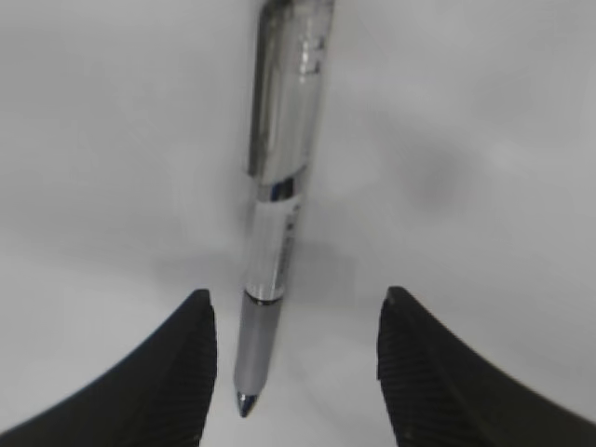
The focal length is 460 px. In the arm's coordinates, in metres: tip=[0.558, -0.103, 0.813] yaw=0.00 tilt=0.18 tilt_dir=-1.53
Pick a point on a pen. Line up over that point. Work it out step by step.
Pen: pixel (275, 213)
Spot straight below the gripper: (294, 261)
Gap right in the picture ≈ -0.005 m
Gap up in the picture ≈ 0.016 m
Picture right, in the arm's axes = (cos(yaw), sin(yaw)) = (cos(0.00), sin(0.00)) = (1.000, 0.000)
Picture up, in the arm's axes = (-sin(yaw), cos(yaw)) = (0.000, 1.000)
Move = gap right × picture right + gap up × picture up = -0.005 × (1.000, 0.000) + 0.016 × (0.000, 1.000) = (-0.005, 0.016) m
Goal = tip + move = (0.558, -0.103) + (-0.005, 0.016) = (0.553, -0.087) m
Distance to move = √((-0.005)² + 0.016²) = 0.017 m
Lined up to begin with (within 0.02 m)? 0.017 < 0.02, so yes
